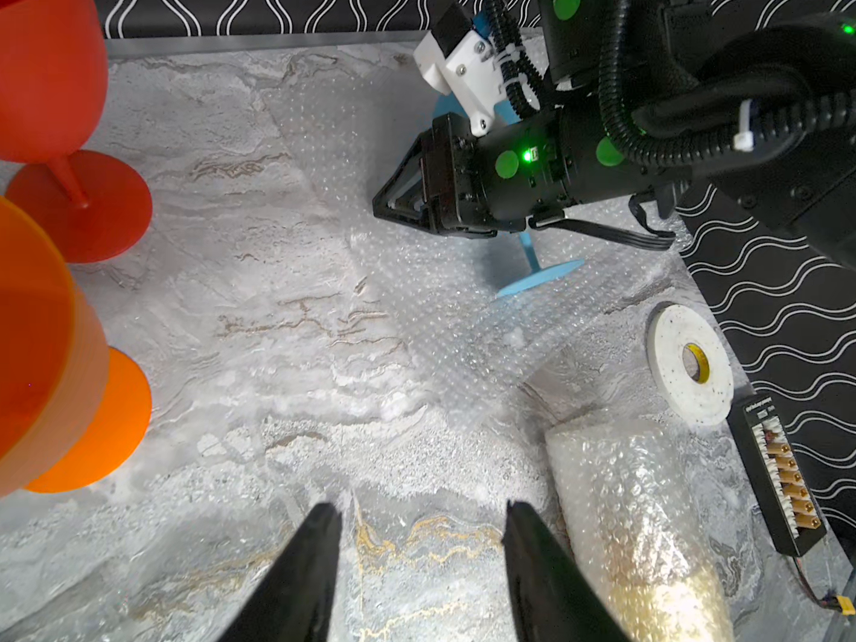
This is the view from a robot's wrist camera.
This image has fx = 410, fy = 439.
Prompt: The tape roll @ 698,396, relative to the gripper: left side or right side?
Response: right

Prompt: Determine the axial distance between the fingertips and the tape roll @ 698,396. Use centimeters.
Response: 28.1 centimeters

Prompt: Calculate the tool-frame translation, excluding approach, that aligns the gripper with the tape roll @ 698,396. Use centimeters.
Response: right by 28.9 centimeters, down by 19.0 centimeters

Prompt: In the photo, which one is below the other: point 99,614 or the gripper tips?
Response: point 99,614

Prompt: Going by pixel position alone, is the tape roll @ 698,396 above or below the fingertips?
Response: above

